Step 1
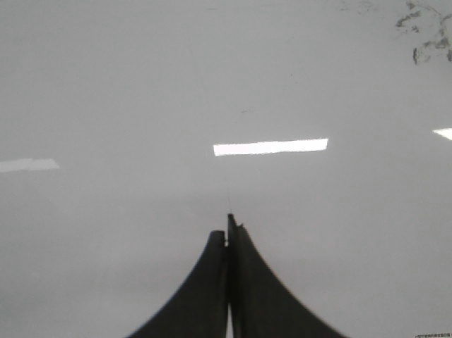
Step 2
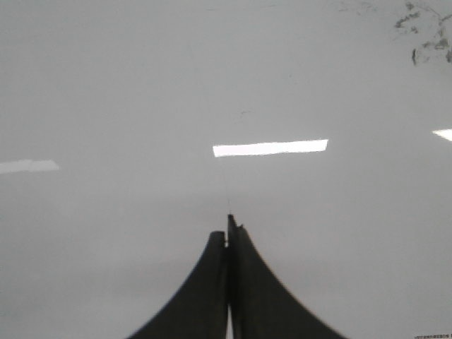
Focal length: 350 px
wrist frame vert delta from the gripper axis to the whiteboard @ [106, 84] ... 23 millimeters up
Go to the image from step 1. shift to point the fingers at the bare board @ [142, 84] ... 82 millimeters left; 23 millimeters up
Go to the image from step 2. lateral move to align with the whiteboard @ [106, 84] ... 117 millimeters left
